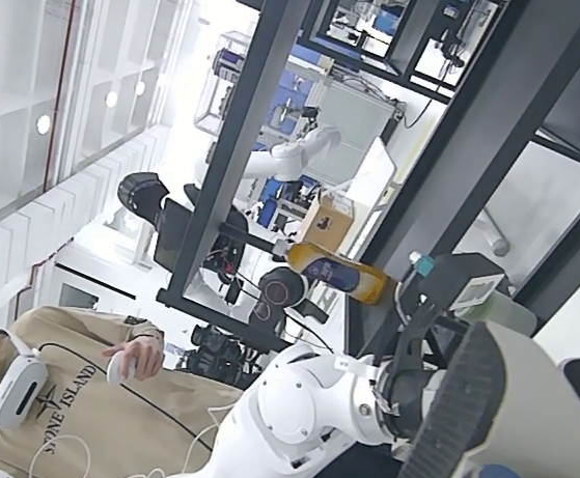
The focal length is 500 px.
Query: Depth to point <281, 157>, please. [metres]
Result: Roughly 1.617 meters from the viewpoint.
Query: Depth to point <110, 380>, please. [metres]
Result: Roughly 0.919 meters from the viewpoint.
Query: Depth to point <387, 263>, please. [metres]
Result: Roughly 0.915 meters from the viewpoint.
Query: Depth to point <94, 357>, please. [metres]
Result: Roughly 1.002 meters from the viewpoint.
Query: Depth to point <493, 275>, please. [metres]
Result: Roughly 0.405 meters from the viewpoint.
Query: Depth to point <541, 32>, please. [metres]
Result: Roughly 0.697 meters from the viewpoint.
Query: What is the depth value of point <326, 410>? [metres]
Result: About 0.441 meters from the camera.
